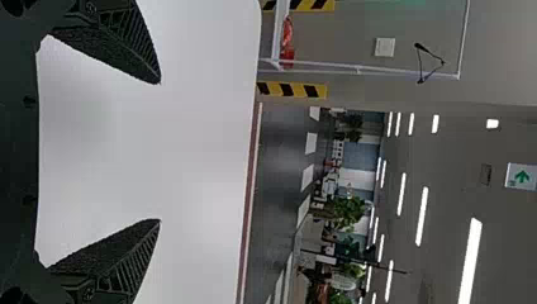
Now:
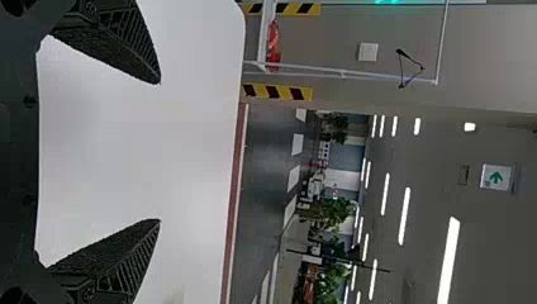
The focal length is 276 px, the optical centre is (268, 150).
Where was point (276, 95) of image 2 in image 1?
[290, 93]
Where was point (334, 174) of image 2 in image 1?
[349, 173]
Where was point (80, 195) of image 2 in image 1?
[93, 190]
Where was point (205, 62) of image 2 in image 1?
[221, 54]
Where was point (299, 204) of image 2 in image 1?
[313, 204]
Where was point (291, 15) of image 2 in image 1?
[306, 11]
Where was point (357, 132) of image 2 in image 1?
[372, 130]
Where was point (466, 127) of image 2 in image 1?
[489, 124]
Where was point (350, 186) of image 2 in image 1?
[365, 186]
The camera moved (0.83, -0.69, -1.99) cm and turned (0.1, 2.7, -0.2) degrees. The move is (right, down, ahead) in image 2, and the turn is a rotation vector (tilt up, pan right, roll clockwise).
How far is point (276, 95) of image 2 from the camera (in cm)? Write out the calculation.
Match in image 1: (290, 93)
Lens distortion: small
Without the rotation = (290, 93) rotated by (-0.1, -2.7, 0.2) degrees = (277, 94)
Shift in x = 277 - 276 = 1 px, too small to triangulate
Depth by eye ~ 214.0 cm
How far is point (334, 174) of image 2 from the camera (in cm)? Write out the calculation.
Match in image 1: (349, 173)
Lens distortion: small
Without the rotation = (349, 173) rotated by (-0.1, -2.7, 0.2) degrees = (335, 173)
Shift in x = 335 - 334 = 1 px, too small to triangulate
Depth by eye ~ 1489.9 cm
